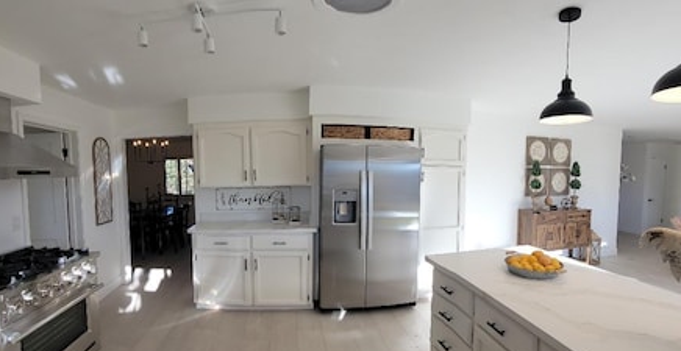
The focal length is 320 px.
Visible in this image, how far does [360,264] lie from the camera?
3318mm

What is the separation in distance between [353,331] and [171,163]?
7.02 m

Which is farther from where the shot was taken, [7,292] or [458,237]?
[458,237]

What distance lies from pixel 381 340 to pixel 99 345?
2.29 metres

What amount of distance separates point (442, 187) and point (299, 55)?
2358mm

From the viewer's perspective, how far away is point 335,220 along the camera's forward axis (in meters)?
3.29

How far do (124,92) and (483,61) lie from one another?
343 centimetres

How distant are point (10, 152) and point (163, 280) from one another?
9.03 ft

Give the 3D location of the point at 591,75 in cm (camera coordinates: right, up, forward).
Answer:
(224, 89, 301)

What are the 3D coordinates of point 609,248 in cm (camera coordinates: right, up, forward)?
(474, -131, 588)

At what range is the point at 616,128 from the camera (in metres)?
5.69

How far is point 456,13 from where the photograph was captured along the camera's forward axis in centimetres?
186

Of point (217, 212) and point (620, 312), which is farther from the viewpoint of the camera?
point (217, 212)

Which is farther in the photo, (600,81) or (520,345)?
(600,81)

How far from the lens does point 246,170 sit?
11.8 ft

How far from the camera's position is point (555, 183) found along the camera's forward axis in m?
5.35

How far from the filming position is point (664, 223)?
25.3 feet

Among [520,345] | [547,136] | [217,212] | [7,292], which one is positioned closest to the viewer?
[520,345]

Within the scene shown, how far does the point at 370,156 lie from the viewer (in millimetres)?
3267

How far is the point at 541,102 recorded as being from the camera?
4.08m

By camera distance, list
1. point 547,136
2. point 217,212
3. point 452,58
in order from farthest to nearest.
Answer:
point 547,136 → point 217,212 → point 452,58

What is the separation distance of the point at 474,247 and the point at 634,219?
18.4ft

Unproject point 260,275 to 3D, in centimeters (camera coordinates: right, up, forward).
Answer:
(-85, -105, 334)
